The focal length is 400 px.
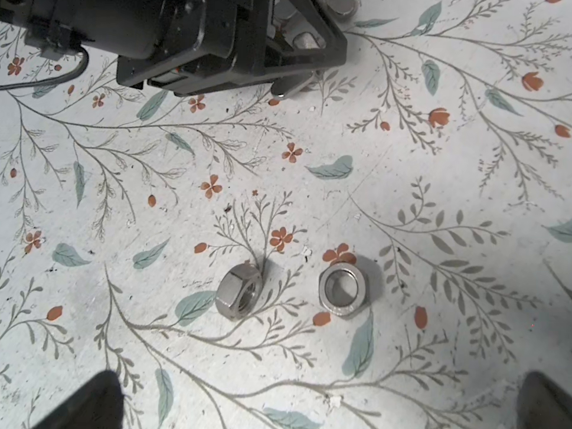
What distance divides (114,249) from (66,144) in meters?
0.097

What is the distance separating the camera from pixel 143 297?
0.248 meters

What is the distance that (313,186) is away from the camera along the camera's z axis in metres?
0.230

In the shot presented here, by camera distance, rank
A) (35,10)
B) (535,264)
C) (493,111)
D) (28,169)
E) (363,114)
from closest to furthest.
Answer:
(35,10) < (535,264) < (493,111) < (363,114) < (28,169)

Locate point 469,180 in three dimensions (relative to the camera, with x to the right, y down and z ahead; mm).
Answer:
(97, -17, 201)

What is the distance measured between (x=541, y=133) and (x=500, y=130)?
0.064ft

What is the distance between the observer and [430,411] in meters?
0.182

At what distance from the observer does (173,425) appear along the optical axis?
221 mm

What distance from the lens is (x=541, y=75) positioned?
0.201 meters

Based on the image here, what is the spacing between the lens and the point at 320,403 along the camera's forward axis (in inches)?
7.84

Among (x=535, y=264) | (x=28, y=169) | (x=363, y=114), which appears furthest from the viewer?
(x=28, y=169)

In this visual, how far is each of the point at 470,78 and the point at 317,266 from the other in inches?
5.25

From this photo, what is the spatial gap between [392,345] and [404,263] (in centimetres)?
3.7

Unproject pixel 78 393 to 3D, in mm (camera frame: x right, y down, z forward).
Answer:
(-40, 32, 87)

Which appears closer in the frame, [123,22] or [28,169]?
[123,22]

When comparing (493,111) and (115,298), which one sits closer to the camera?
(493,111)

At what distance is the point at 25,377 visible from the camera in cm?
26.0

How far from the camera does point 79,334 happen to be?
0.256m

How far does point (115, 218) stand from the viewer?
27.2 centimetres

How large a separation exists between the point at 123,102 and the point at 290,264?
0.584ft

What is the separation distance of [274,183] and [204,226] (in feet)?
0.158

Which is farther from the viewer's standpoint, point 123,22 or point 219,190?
point 219,190

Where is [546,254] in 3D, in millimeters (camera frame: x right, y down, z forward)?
(123, 17, 180)
